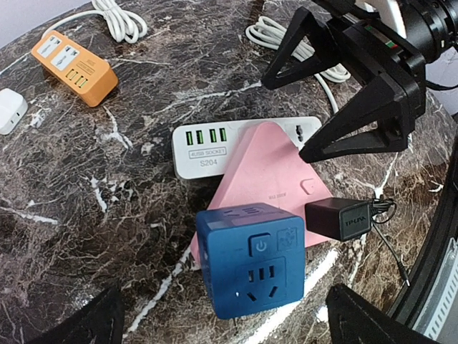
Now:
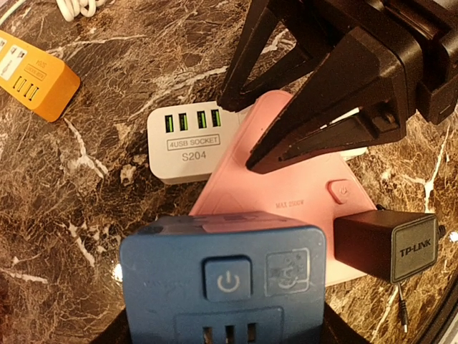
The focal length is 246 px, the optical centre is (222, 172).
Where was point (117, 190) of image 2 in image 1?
[136, 158]
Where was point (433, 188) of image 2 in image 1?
[382, 193]
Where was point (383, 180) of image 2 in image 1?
[336, 180]
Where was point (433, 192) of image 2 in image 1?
[383, 196]
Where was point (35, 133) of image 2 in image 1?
[77, 112]
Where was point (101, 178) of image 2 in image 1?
[126, 148]
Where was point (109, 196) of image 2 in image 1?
[129, 161]
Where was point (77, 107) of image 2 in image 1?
[115, 100]
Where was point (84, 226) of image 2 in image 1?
[104, 180]
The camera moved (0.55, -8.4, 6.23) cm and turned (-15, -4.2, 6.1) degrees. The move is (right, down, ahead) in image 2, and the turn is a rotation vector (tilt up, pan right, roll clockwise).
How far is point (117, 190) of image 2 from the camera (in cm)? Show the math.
In image 1: (136, 158)
Lens distortion: too large to triangulate
Depth by eye ≈ 17.7 cm
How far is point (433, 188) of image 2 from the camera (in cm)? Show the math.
In image 1: (382, 193)
Lens distortion: too large to triangulate
Depth by eye ≈ 19.5 cm
